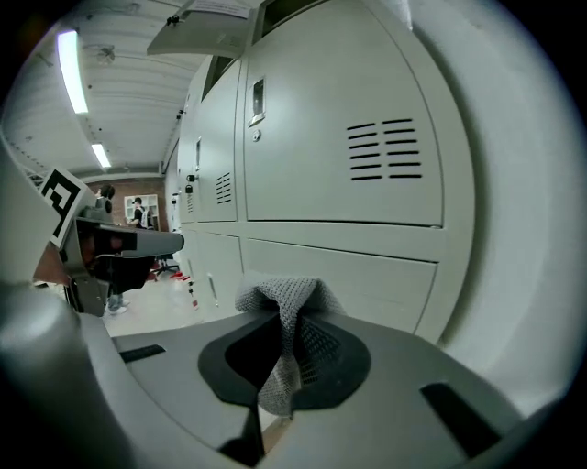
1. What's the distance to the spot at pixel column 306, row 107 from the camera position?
Roughly 14 cm from the viewpoint.
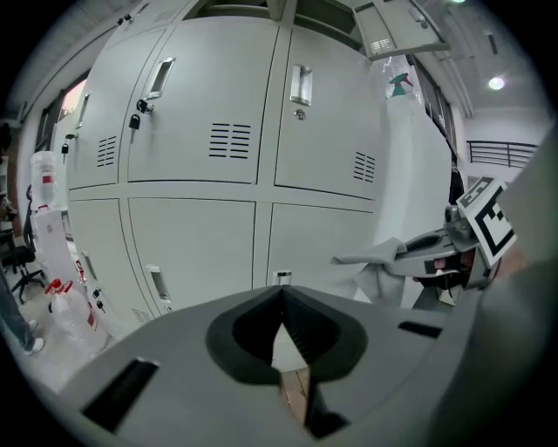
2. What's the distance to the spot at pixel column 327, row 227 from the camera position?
Roughly 28 cm from the viewpoint.
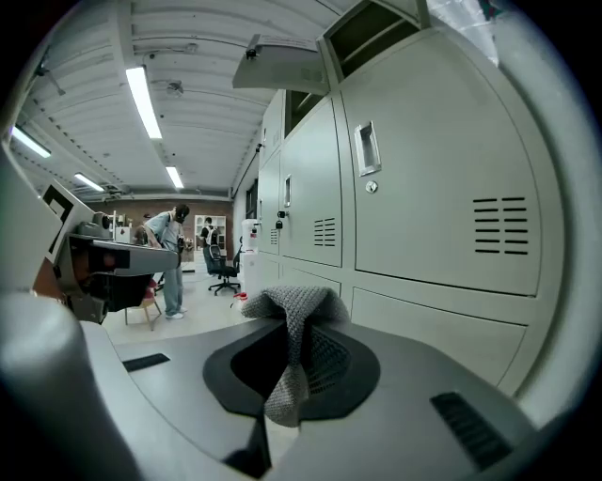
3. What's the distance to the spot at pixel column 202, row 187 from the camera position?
Roughly 408 cm from the viewpoint.
